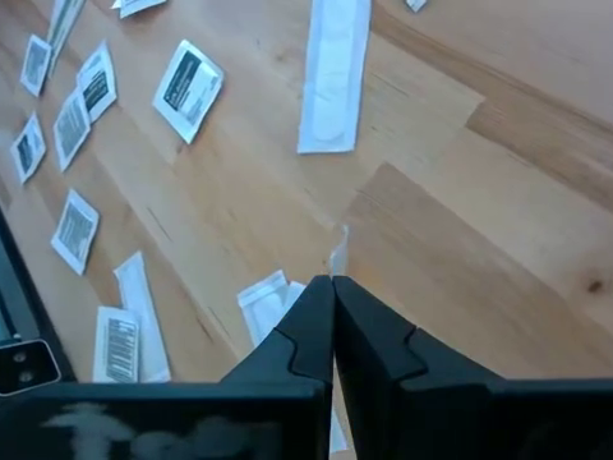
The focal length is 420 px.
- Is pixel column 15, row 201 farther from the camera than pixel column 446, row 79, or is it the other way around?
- Pixel column 15, row 201
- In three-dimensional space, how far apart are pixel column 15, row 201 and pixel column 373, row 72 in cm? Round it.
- 38 centimeters
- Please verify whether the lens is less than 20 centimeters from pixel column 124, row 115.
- No
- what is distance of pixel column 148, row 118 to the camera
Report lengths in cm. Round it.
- 29 centimeters
